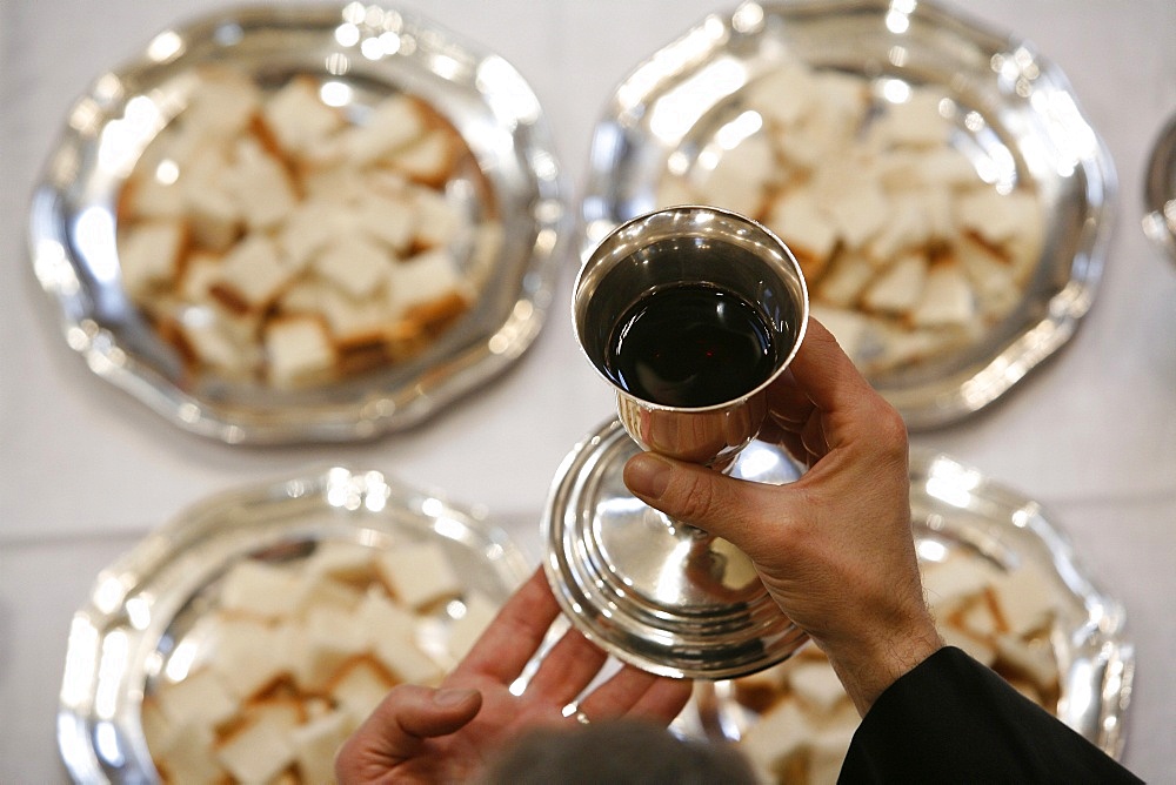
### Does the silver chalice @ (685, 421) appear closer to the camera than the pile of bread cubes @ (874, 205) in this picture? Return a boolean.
true

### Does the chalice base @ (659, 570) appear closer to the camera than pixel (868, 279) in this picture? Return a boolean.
true

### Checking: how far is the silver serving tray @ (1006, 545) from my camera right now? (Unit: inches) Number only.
29.8

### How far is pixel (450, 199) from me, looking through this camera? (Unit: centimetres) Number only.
82.2

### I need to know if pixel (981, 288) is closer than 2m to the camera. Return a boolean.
true

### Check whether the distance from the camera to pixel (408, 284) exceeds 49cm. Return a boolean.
true

